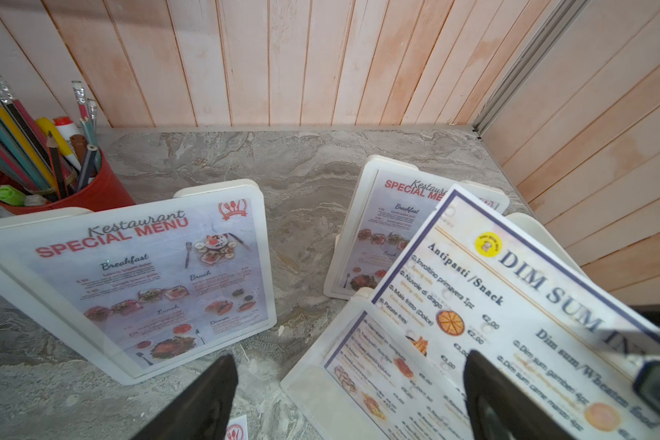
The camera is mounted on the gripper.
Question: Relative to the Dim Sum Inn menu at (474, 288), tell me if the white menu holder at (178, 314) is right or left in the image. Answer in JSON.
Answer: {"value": "left"}

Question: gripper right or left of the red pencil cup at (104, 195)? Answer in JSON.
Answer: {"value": "right"}

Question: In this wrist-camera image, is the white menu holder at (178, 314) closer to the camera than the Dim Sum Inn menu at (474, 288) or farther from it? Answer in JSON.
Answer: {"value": "farther"}

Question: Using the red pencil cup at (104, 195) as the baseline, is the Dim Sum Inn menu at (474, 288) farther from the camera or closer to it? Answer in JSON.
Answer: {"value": "closer"}

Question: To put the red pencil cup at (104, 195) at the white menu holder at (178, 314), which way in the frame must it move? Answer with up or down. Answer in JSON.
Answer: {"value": "down"}

